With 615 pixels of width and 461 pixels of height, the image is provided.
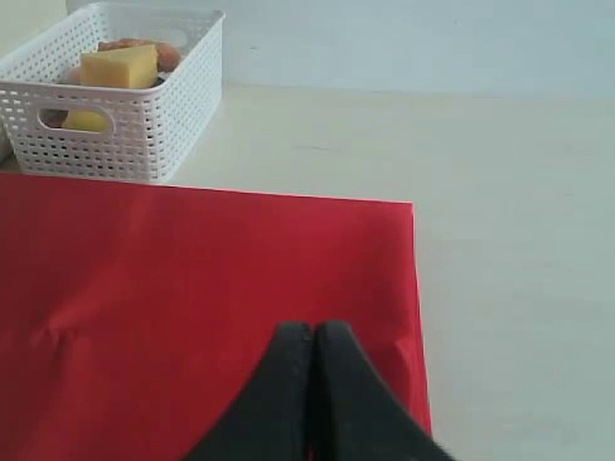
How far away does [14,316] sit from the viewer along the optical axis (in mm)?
365

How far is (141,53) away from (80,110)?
0.285 feet

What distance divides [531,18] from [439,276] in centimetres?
33.6

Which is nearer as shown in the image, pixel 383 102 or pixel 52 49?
pixel 52 49

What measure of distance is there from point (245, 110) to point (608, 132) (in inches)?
13.96

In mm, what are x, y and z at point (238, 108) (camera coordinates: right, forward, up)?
(-71, 634, 125)

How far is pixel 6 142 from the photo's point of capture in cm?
52.7

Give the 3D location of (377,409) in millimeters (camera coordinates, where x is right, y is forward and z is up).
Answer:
(9, 86, -24)

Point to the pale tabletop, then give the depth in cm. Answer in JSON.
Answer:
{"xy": [563, 296], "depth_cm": 40.5}

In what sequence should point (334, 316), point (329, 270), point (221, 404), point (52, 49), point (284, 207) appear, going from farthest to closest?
point (52, 49), point (284, 207), point (329, 270), point (334, 316), point (221, 404)

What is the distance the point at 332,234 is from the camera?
433mm

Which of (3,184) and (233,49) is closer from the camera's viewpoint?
(3,184)

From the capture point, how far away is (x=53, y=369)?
334 mm

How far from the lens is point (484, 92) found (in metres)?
0.662

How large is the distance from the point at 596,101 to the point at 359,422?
26.00 inches

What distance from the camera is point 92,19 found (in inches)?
24.44

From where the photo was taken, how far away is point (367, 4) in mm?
618

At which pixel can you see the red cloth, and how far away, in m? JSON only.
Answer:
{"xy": [136, 296], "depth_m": 0.372}

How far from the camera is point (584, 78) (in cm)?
64.2
